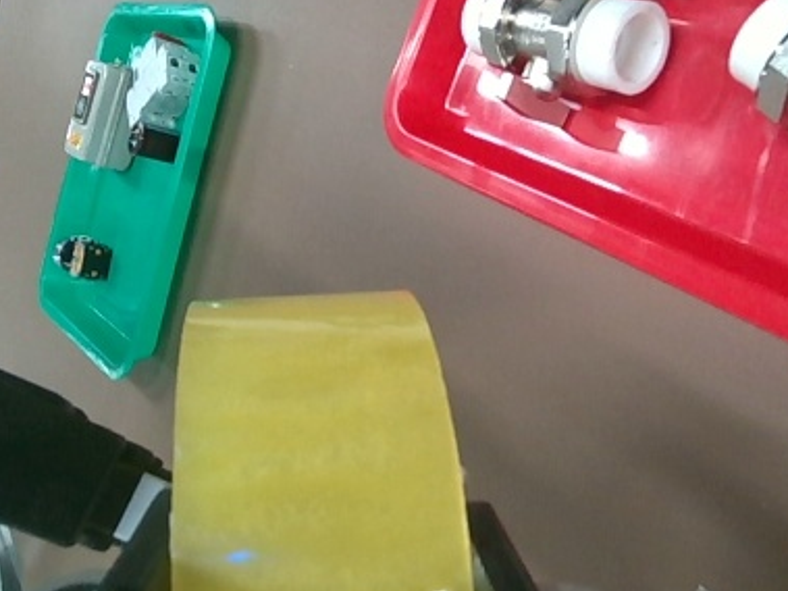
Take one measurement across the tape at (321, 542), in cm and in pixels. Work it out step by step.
Actual size ~ 4.6 cm
Opposite edges: (173, 503), (459, 485)
Size in the image = sqrt((459 - 173)**2 + (503 - 485)**2) = 287 px
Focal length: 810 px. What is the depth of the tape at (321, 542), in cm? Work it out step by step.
Depth = focal length * actual size / size in the image = 810 * 4.6 / 287 = 13.0 cm
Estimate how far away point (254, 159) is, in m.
0.630
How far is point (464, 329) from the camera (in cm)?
44.0
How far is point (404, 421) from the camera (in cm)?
13.5
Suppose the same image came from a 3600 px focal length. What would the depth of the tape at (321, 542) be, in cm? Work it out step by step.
Depth = focal length * actual size / size in the image = 3600 * 4.6 / 287 = 57.7 cm
